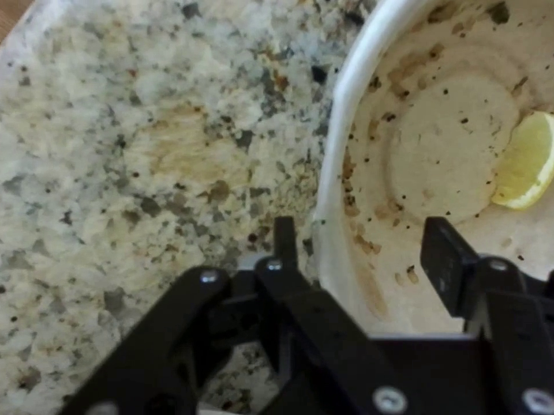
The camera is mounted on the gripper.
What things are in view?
A lemon wedge, a dirty white container, a speckled stone surface and a black gripper are in view.
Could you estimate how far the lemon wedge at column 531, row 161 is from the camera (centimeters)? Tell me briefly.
It's roughly 22.3 centimeters from the lens.
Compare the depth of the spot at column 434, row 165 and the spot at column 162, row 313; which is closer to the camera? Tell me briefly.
The spot at column 162, row 313, it seems.
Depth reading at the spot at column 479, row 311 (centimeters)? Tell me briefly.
The depth is 10.5 centimeters.
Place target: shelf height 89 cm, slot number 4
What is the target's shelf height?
89 cm
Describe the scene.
A black gripper reaches over a speckled stone surface and the rim of a white container. The inside of the container is stained and dotted with dark bits, and a piece of citrus lies at its right side.
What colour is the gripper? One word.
Black
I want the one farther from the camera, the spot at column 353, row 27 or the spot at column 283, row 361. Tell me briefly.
My answer is the spot at column 353, row 27.
